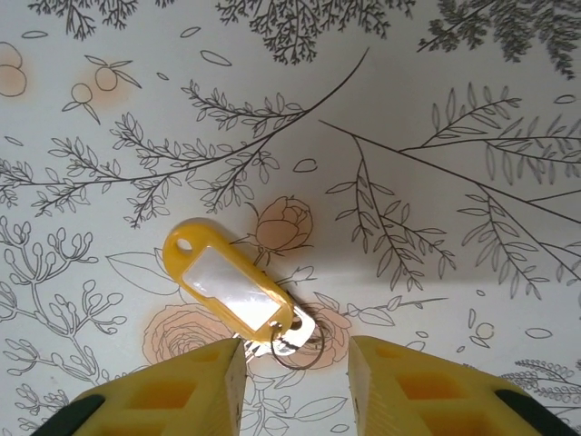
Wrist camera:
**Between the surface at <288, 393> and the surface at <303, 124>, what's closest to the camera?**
the surface at <303, 124>

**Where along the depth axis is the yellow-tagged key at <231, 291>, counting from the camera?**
11.4 centimeters

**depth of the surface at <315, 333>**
12.0 centimeters

